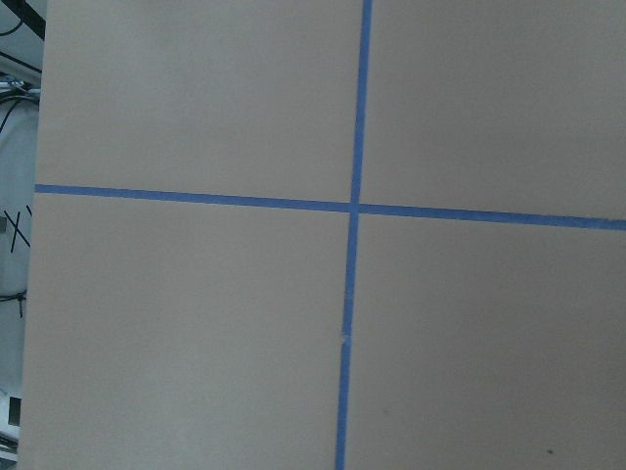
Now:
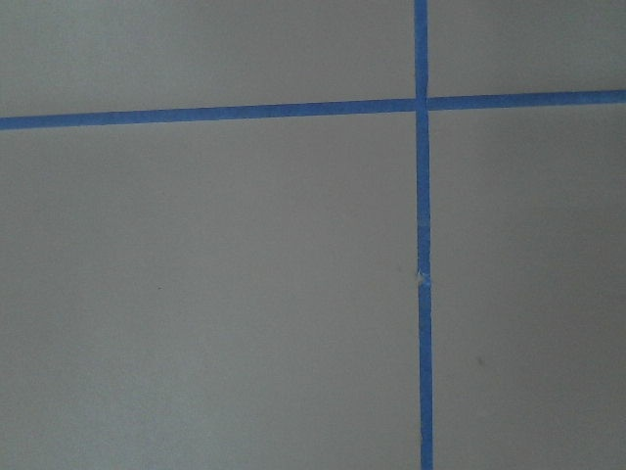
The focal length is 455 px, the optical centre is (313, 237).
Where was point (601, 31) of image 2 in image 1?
[494, 164]
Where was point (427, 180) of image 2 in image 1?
[354, 265]
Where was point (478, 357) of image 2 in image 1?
[383, 407]
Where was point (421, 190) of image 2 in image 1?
[349, 271]
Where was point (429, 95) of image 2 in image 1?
[360, 202]
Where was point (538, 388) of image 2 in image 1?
[429, 439]
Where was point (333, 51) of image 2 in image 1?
[294, 164]
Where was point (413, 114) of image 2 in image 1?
[348, 214]
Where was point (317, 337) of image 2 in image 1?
[264, 373]
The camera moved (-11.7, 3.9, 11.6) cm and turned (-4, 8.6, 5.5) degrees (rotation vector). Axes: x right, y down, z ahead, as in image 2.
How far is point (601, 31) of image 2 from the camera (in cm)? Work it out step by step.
Match in image 1: (494, 164)
Lens distortion: small
With the camera's turn undone = (494, 164) rotated by (4, -8.6, -5.5) degrees = (412, 122)
Parallax in x = 412 - 601 = -189 px
Pixels from centre = 412 - 313 = 99 px
Depth = (focal length * move right - pixels from centre * move ahead) / parallax = (455 * (-11.7) - 99 * 11.6) / (-189) = (-5323.5 - 1148.4) / (-189) = -6471.9 / (-189) = 34.2 cm
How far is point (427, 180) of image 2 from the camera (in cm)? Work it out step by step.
Match in image 1: (354, 265)
Lens distortion: small
With the camera's turn undone = (354, 265) rotated by (4, -8.6, -5.5) degrees = (287, 232)
Parallax in x = 287 - 427 = -140 px
Pixels from centre = 287 - 313 = -26 px
Depth = (focal length * move right - pixels from centre * move ahead) / parallax = (455 * (-11.7) - (-26) * 11.6) / (-140) = (-5323.5 - (-301.6)) / (-140) = -5021.9 / (-140) = 35.9 cm
